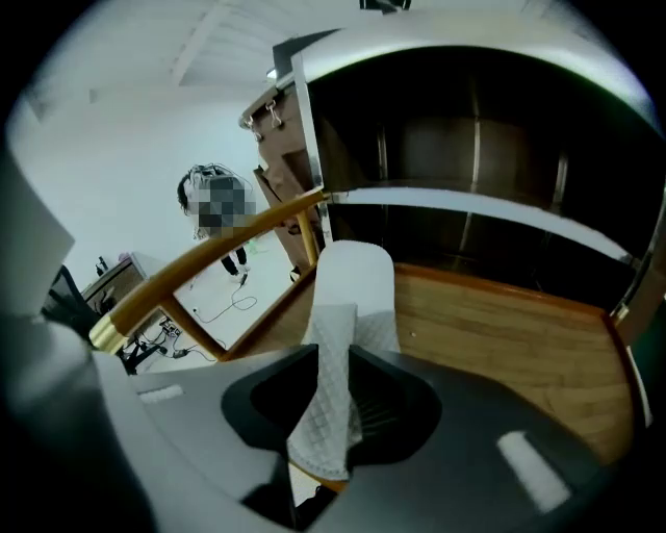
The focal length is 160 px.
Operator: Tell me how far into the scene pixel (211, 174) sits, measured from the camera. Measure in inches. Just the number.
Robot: 35.4
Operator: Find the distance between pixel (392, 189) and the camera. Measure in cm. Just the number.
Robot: 27.5
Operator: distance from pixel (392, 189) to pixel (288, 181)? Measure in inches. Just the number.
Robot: 9.6
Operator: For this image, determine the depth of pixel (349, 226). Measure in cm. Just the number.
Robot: 45.6
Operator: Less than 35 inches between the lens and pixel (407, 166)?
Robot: Yes
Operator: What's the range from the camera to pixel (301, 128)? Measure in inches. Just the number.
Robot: 11.1
